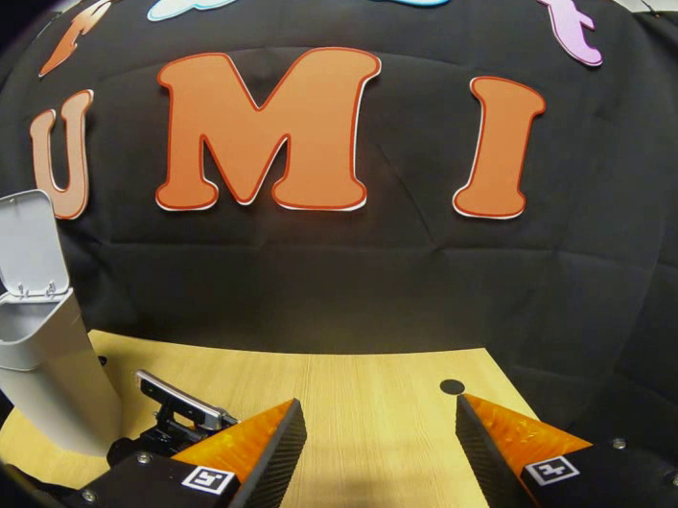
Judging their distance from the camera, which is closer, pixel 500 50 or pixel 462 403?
pixel 462 403

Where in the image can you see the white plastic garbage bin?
[42,364]

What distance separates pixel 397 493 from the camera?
32.9 cm

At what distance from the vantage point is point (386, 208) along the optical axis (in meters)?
0.527

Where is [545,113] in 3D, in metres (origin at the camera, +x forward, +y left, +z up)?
(0.450, -0.397, 0.326)

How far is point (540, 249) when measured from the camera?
22.79 inches

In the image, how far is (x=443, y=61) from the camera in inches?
16.46

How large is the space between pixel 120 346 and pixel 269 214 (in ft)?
1.993

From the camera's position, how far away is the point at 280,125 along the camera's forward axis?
44.6 centimetres

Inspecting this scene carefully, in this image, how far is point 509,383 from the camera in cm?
56.8

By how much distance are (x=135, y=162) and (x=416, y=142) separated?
50.7 centimetres

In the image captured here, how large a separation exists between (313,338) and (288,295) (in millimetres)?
136

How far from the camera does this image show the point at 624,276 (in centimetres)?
50.2

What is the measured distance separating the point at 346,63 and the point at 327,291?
47.3cm

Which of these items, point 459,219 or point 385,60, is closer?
point 385,60

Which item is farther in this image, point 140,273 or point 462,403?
point 140,273

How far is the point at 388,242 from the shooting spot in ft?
1.826

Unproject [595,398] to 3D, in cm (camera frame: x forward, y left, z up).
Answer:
(54.2, -70.6, -45.2)
